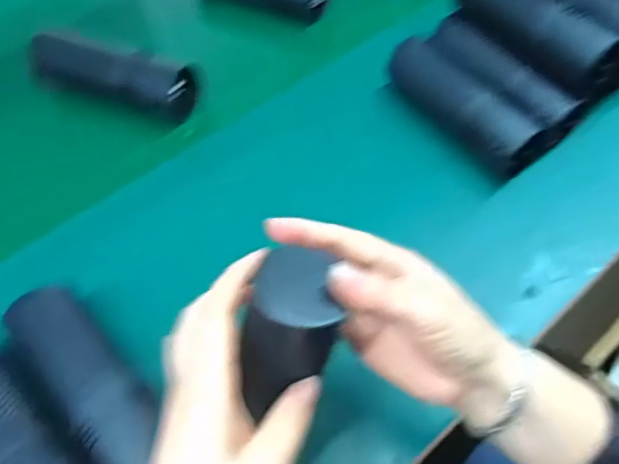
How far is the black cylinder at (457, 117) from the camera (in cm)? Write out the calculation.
Endpoints: (393, 52), (530, 163)
True size ≈ 16.5 cm
Size in pixels = √((530 − 393)² + (163 − 52)²) = 176 px
Focal length ≈ 560 px
Distance = focal length × true size ÷ size in pixels = 560 × 16.5 ÷ 176 = 52.5 cm
